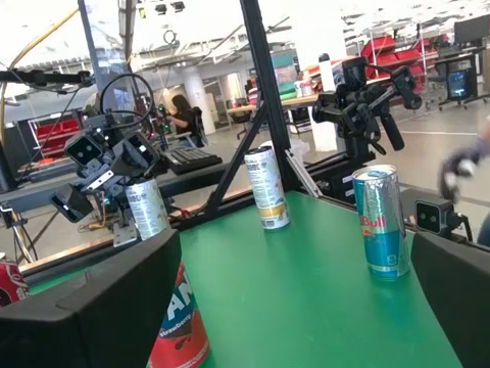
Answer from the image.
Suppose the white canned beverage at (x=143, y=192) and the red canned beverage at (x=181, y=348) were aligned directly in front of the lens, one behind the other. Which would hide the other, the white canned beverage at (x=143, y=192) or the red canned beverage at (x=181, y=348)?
the red canned beverage
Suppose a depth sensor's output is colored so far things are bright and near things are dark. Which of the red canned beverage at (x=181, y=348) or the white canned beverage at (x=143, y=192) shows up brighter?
the white canned beverage
